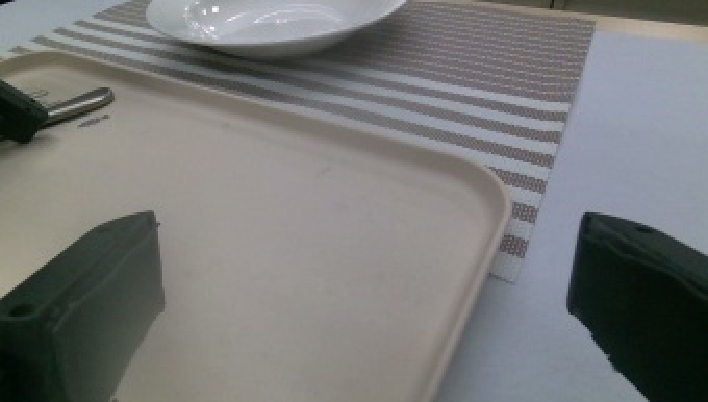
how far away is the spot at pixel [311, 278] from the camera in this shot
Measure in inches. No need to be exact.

7

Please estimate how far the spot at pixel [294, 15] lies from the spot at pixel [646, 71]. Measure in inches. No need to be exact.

11

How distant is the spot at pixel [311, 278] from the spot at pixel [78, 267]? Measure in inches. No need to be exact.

5

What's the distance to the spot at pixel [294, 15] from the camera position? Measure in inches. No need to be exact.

16

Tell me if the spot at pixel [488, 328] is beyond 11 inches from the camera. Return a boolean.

false

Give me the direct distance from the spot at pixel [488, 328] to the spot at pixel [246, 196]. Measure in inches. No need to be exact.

5

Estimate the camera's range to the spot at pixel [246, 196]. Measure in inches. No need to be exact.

9

